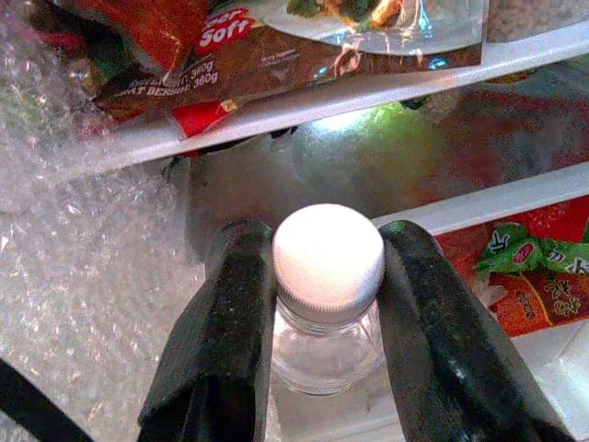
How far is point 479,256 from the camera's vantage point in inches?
15.23

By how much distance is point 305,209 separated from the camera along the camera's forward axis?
96mm

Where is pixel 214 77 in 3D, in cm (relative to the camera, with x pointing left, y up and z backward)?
(3.9, 6.8, -17.9)

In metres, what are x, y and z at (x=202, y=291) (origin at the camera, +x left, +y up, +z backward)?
(0.017, -0.013, -0.069)

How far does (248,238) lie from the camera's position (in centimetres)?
8.7

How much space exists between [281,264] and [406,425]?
42 mm

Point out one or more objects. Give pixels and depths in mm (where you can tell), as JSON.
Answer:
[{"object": "white cap", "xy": [328, 250], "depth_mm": 89}, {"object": "small clear bottle", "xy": [322, 345]}]

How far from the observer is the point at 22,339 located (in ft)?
0.36

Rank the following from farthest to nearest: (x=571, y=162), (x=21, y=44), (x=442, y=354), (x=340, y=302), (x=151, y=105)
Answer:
(x=571, y=162), (x=151, y=105), (x=21, y=44), (x=340, y=302), (x=442, y=354)

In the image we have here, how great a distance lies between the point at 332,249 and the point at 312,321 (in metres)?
0.02

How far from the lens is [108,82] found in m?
0.20

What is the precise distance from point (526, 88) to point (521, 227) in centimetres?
16.4

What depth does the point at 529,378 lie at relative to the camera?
0.190ft

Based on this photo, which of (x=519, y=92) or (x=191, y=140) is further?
(x=519, y=92)

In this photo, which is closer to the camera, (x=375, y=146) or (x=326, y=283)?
(x=326, y=283)

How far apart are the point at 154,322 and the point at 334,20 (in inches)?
6.15

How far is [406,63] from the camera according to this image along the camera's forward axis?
0.578 feet

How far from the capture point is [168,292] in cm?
17.7
